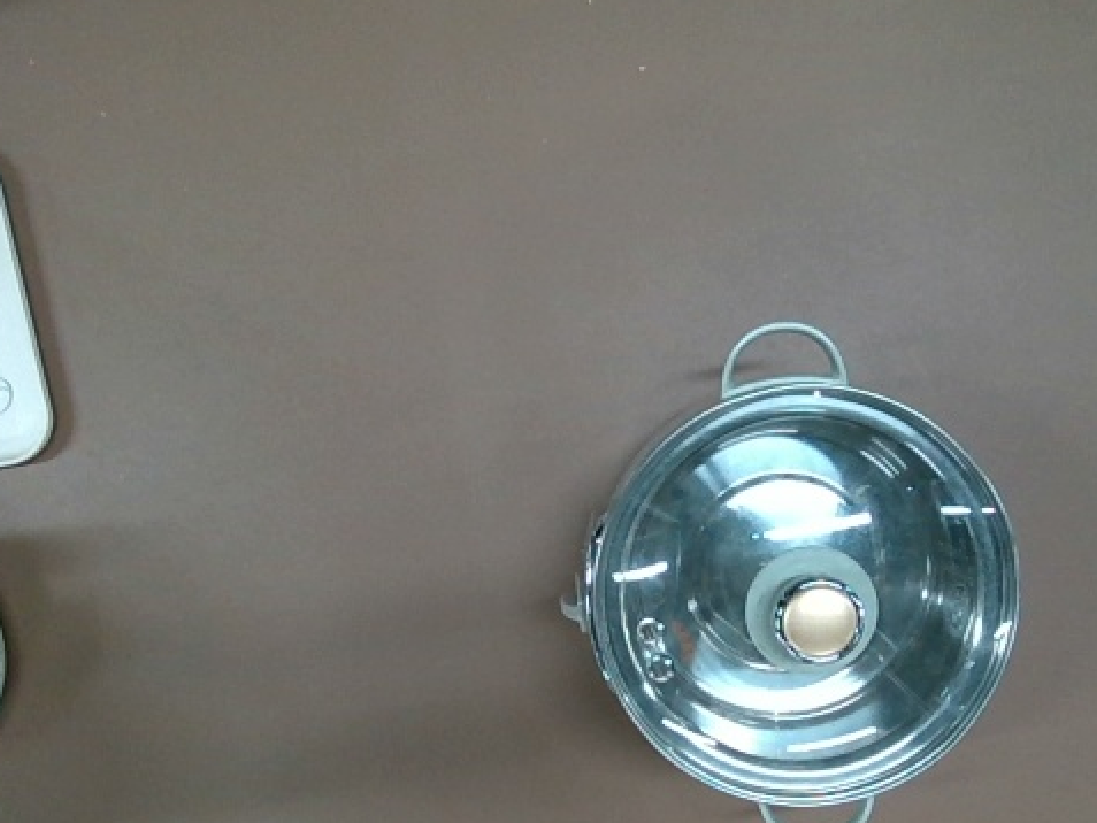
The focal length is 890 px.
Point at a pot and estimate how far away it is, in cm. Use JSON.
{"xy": [794, 608], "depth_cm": 44.7}
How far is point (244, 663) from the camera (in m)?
0.642
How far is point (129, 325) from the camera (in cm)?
61.4
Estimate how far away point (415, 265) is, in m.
0.609
